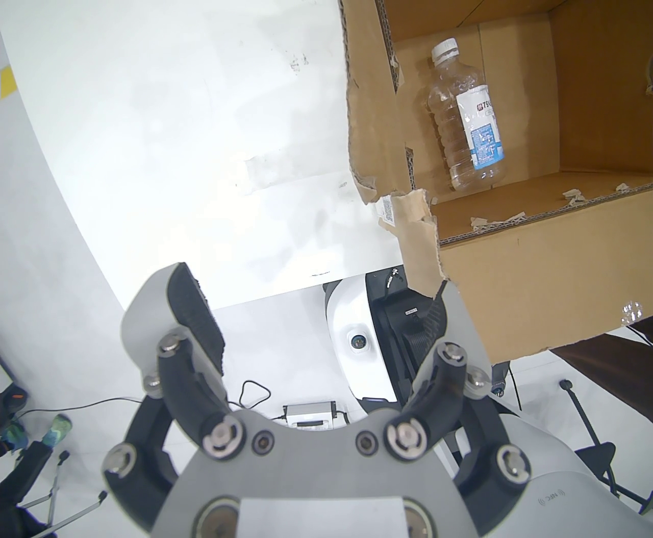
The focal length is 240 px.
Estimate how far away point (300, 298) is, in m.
1.12
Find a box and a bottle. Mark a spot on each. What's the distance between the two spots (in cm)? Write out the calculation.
Box: at (554, 277), depth ≈ 21.8 cm
Bottle: at (461, 109), depth ≈ 27.7 cm
Gap in the image plane ≈ 20.6 cm
Depth gap = 27.7 - 21.8 = 5.9 cm
Distance = sqrt(gap in the image plane^2 + depth gap^2) = sqrt(20.6^2 + 5.9^2) = 21.4 cm
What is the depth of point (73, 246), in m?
1.02
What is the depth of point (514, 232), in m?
0.22
